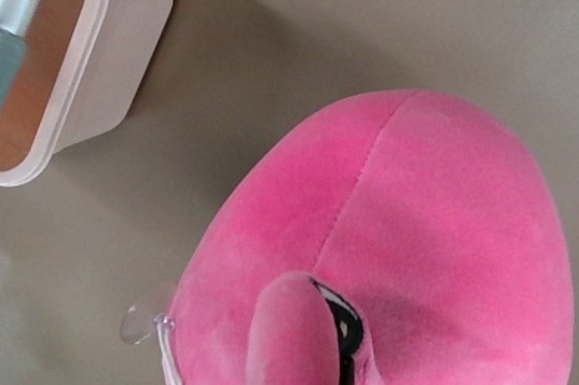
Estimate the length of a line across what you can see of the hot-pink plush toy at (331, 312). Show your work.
Real size ~ 14.2 cm
Opposite edges: (167, 366), (562, 237)
Apparent size = sqrt((562 - 167)**2 + (366 - 237)**2) = 416 px
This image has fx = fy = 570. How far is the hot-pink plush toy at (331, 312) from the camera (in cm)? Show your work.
Depth = focal length * real size / apparent size = 570 * 14.2 / 416 = 19.5 cm
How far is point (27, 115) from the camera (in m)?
0.424
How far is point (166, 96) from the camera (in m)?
0.563
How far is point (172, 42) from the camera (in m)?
0.547
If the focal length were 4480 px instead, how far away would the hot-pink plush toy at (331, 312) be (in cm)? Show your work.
Depth = focal length * real size / apparent size = 4480 * 14.2 / 416 = 152.9 cm
